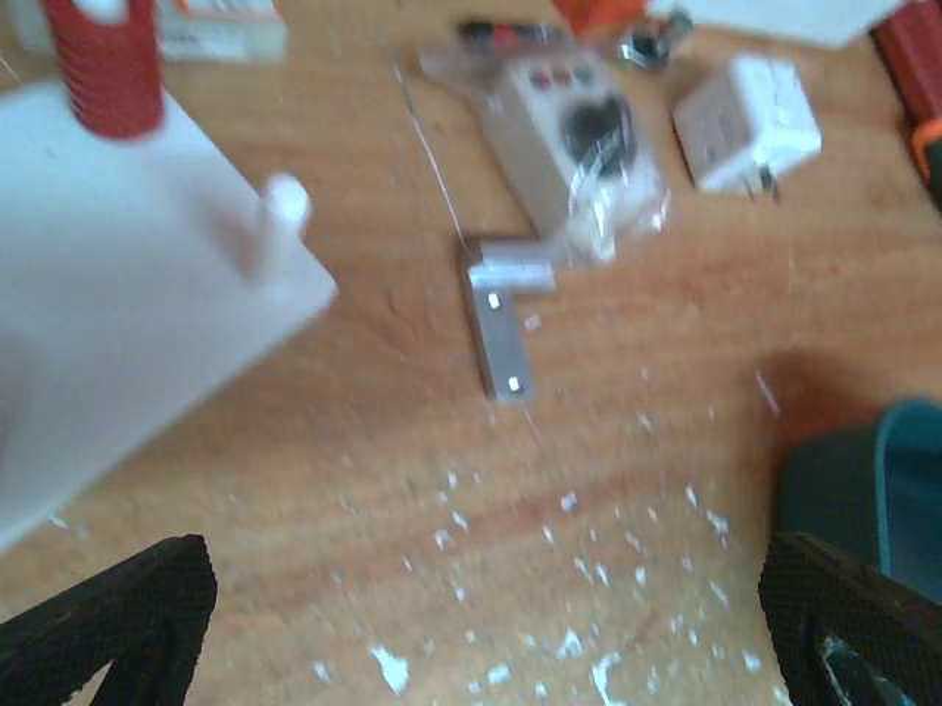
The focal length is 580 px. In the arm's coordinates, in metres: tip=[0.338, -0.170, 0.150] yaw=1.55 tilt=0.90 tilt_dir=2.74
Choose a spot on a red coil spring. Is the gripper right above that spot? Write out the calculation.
Red coil spring: at (109, 62)
Going straight down, the gripper lands at: (334, 572)
Gap right in the image ~ -0.093 m
Gap up in the image ~ 0.143 m
Image right, in the arm's axes = (cos(yaw), sin(yaw)) = (cos(1.55), sin(1.55)) = (0.021, 1.000)
Image up, in the arm's axes = (-sin(yaw), cos(yaw)) = (-1.000, 0.021)
Move = gap right * image right + gap up * image up = -0.093 * (0.021, 1.000) + 0.143 * (-1.000, 0.021) = (-0.145, -0.090) m
Goal = tip + move = (0.338, -0.170) + (-0.145, -0.090) = (0.193, -0.260) m
Length of the move = sqrt((-0.145)**2 + (-0.090)**2) = 0.171 m
Lined up (within 0.02 m)? 0.171 >= 0.02, so no
